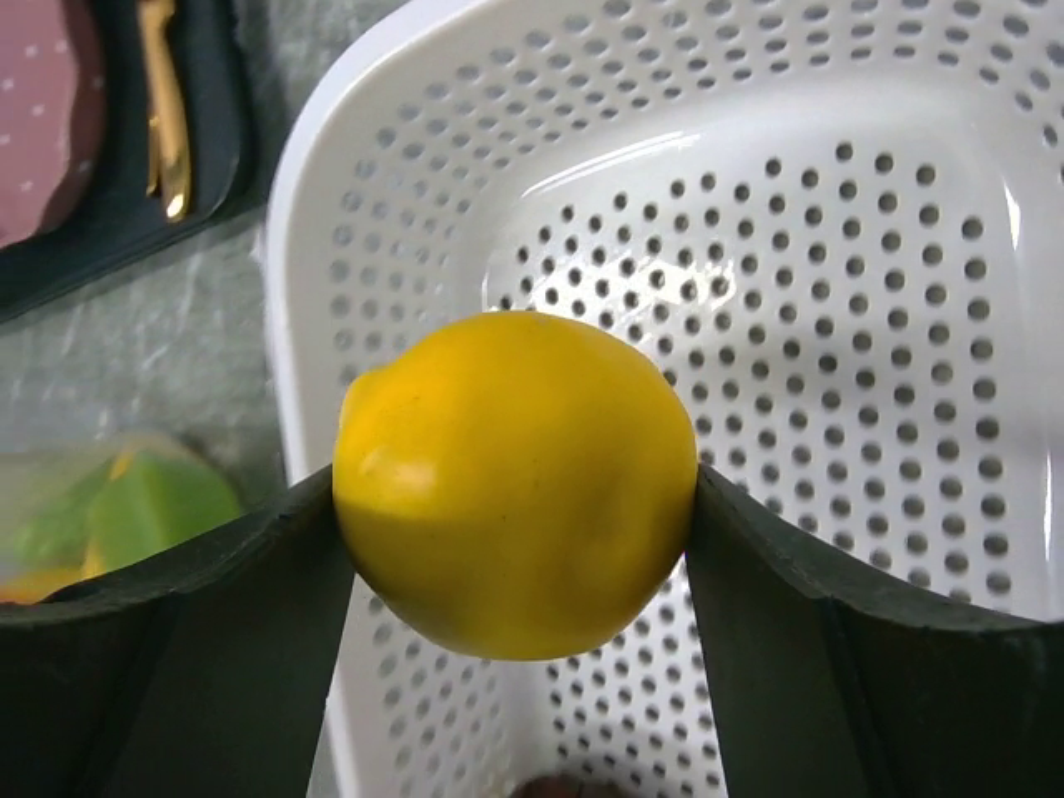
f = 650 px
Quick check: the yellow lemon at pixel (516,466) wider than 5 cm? Yes.
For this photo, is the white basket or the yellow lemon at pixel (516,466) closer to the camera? It's the yellow lemon.
